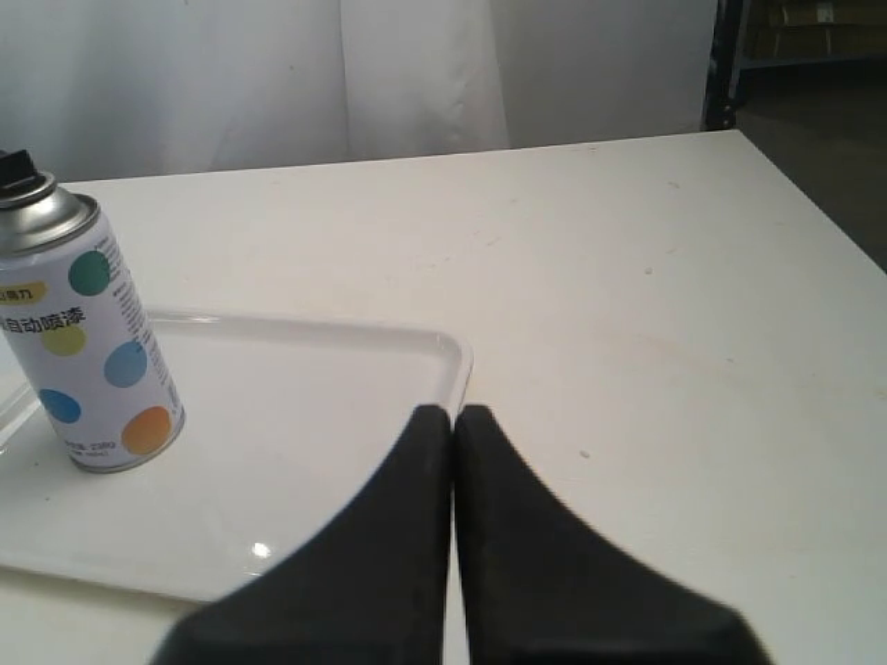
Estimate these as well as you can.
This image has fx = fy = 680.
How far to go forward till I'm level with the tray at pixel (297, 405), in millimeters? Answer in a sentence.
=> Along the tool axis, the tray at pixel (297, 405) sits beyond the tool tip by 250 millimeters.
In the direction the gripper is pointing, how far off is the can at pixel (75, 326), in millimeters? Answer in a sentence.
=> Counting only the direction the gripper points, the can at pixel (75, 326) is ahead of the jaw tips by 189 millimeters.
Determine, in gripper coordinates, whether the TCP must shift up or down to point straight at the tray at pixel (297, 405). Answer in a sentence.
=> To aim directly at the tray at pixel (297, 405), the end effector must shift, in its own frame, down.
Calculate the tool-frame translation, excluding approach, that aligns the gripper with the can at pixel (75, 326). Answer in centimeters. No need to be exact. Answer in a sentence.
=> To line the gripper up with the can at pixel (75, 326) in its own frame, it should move 16 centimeters to the left and 4 centimeters down.
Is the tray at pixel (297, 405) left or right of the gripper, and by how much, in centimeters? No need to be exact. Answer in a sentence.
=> The lateral shift required before the jaws line up with the tray at pixel (297, 405) is 8 centimeters to the left.
